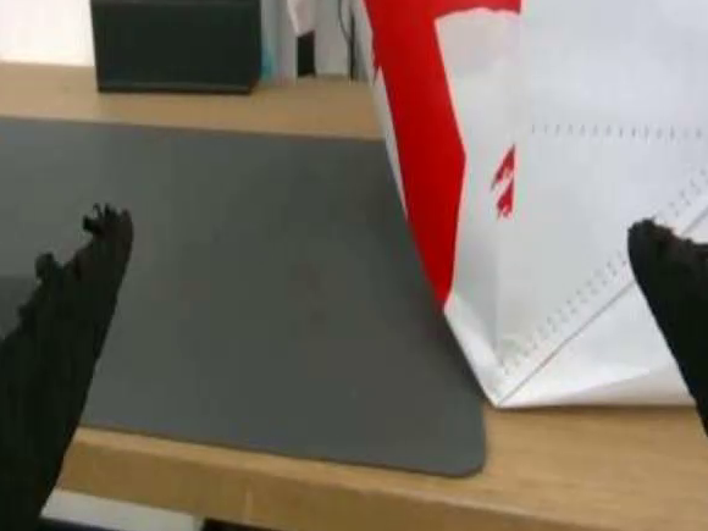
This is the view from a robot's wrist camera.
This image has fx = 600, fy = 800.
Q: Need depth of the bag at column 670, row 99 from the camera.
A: about 9.3 in
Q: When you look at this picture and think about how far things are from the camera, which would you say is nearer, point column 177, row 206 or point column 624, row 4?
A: point column 624, row 4
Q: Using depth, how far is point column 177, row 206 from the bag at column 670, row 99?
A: about 12.7 in
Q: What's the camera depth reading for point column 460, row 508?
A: about 8.6 in
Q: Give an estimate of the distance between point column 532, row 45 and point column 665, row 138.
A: about 2.4 in
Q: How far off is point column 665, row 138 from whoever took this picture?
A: about 9.4 in
